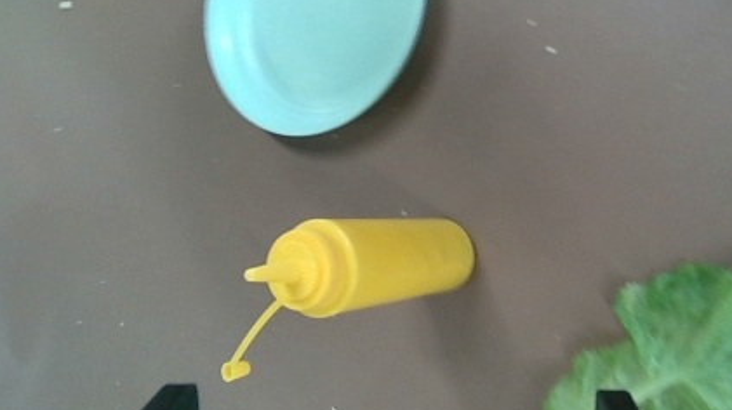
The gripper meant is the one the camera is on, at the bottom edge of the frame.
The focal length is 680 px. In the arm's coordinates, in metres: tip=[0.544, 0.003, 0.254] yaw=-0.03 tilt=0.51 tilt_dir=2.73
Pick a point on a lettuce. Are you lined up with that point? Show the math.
Lettuce: pixel (722, 372)
Going straight down, the gripper lands at: (625, 287)
Gap right in the image ≈ 0.051 m
Gap up in the image ≈ -0.039 m
Image right, in the arm's axes = (cos(yaw), sin(yaw)) = (cos(-0.03), sin(-0.03)) = (1.000, -0.030)
Image up, in the arm's axes = (-sin(yaw), cos(yaw)) = (0.030, 1.000)
Move = gap right × image right + gap up × image up = 0.051 × (1.000, -0.030) + (-0.039) × (0.030, 1.000) = (0.050, -0.041) m
New position = tip + move = (0.544, 0.003) + (0.050, -0.041) = (0.594, -0.038) m
Length of the move = √(0.050² + (-0.041)²) = 0.065 m
Lined up (within 0.02 m)? 0.065 ≥ 0.02, so no
